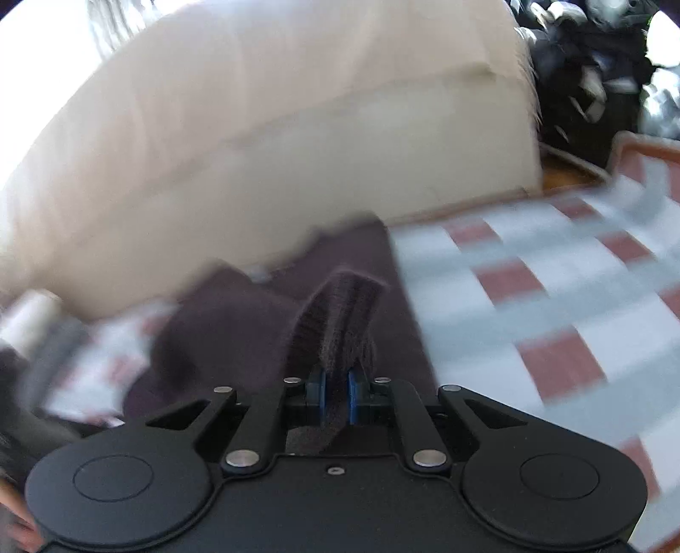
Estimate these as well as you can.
Work out how far the point at x=319, y=141 is from the point at x=131, y=511. [millimeters] Leave out the unit. Answer: 518
Work out how far the point at x=443, y=334 is from the point at x=157, y=109. [millimeters] Leave out the unit. Answer: 563
Work out how far the point at x=383, y=135 is from the point at x=473, y=145. [millimeters] Leave out the unit. Answer: 161
So how far away from us is the point at x=131, y=511 in this picture? [millimeters] Leave out the unit. Answer: 34
How far away from the viewer does the point at x=443, y=334 sit? [millimeters] Leave out the unit. Answer: 299
